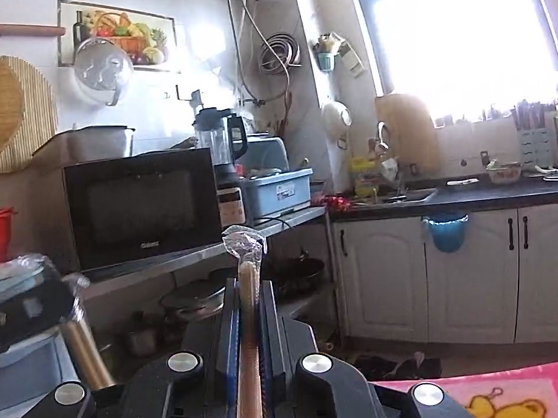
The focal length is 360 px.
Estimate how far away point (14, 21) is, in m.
0.959
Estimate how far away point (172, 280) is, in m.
1.394
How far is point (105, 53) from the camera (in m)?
1.193
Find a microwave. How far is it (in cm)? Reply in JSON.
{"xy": [108, 212], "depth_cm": 82.7}
